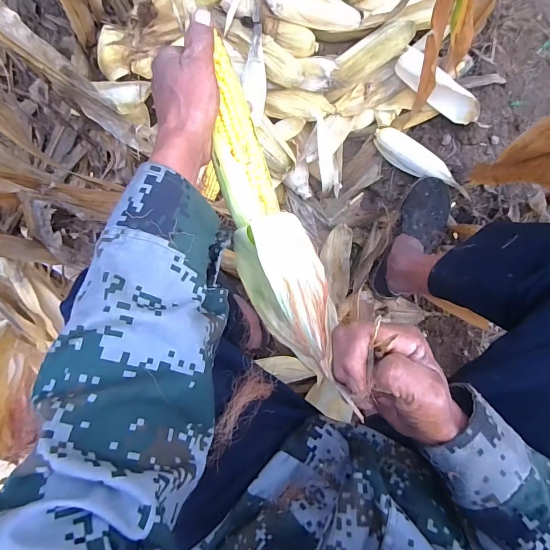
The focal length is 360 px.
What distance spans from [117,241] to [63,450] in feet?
0.48

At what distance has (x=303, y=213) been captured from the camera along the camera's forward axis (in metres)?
0.88

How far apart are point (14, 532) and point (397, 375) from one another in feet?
0.80

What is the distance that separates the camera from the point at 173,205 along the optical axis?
0.999 ft

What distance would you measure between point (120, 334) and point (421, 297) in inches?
27.73

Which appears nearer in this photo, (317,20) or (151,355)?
(151,355)

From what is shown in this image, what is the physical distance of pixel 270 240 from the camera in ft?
1.12

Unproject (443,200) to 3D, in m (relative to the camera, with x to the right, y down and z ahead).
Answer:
(0.363, -0.162, 0.770)

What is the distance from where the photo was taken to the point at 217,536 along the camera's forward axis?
0.39 meters

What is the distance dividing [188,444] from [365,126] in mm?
789

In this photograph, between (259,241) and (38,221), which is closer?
(259,241)

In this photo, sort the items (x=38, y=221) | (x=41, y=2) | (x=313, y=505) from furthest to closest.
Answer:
1. (x=41, y=2)
2. (x=38, y=221)
3. (x=313, y=505)

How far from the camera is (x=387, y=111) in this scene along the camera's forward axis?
81.0 cm

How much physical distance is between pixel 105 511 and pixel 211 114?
0.31m

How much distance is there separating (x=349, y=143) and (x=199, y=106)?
0.62m

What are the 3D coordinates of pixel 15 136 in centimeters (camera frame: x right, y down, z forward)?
(-39.3, -21.2, 54.5)

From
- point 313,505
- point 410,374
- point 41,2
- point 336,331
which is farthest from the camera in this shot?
point 41,2

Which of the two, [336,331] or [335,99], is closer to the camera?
[336,331]

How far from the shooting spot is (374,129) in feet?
2.78

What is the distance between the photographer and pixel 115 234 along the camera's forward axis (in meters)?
0.29

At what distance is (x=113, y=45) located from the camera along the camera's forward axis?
78.8cm

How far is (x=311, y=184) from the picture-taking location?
0.89 m

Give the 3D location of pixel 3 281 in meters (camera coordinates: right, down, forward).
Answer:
(-0.465, 0.009, 0.632)
